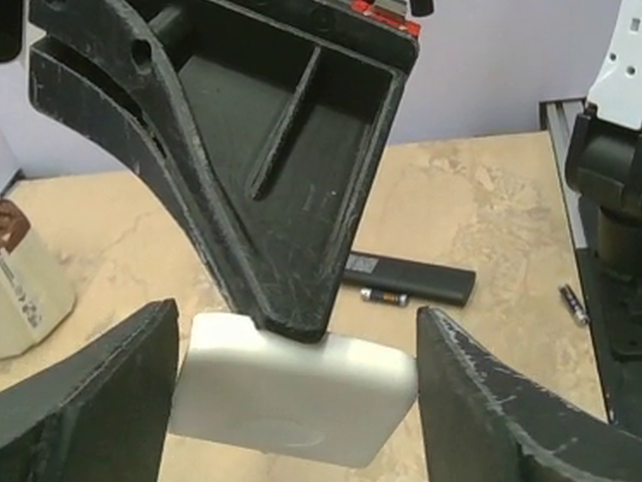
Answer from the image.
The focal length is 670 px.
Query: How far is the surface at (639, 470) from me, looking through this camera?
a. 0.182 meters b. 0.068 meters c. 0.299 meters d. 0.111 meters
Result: b
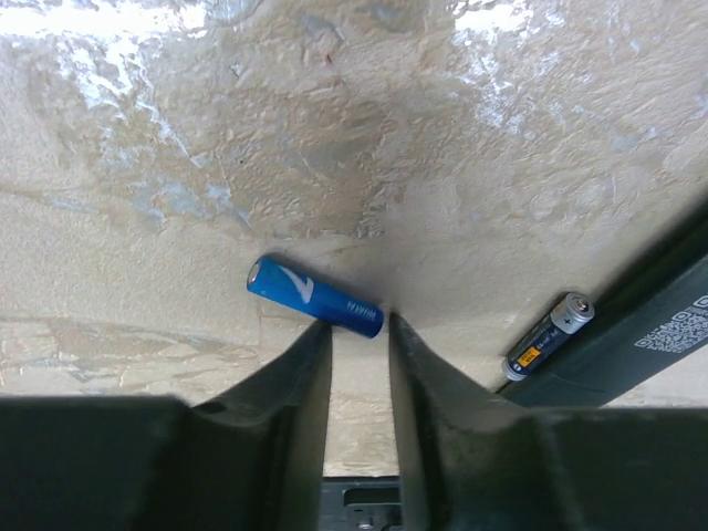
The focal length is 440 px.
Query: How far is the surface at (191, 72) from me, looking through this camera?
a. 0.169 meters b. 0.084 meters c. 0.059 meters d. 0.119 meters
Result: b
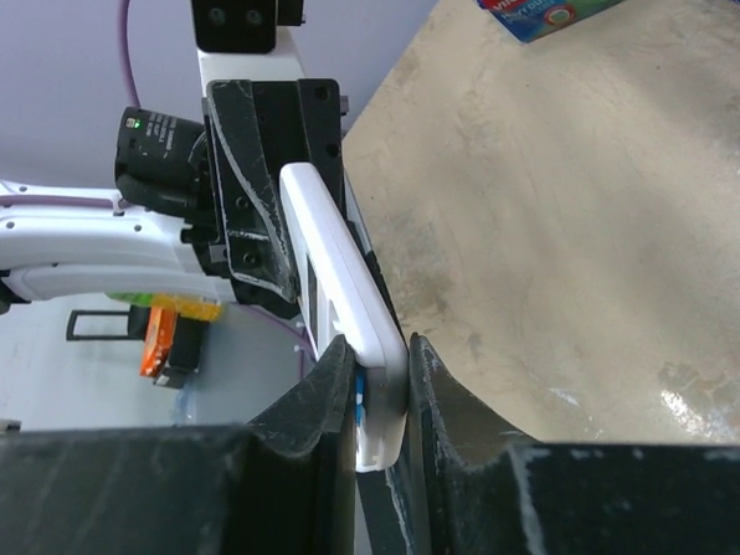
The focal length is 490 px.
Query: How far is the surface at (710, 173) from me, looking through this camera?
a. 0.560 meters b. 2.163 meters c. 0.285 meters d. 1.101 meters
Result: c
